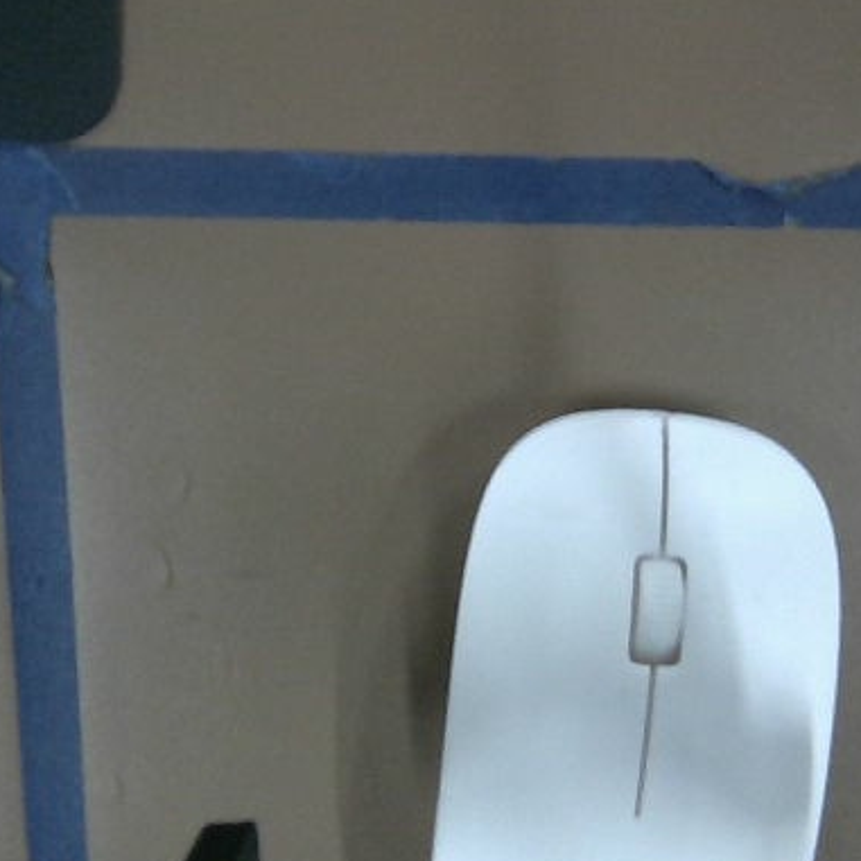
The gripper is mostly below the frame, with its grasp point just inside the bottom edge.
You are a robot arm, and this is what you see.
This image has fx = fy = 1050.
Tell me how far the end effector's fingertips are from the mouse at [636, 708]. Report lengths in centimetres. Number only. 2.3
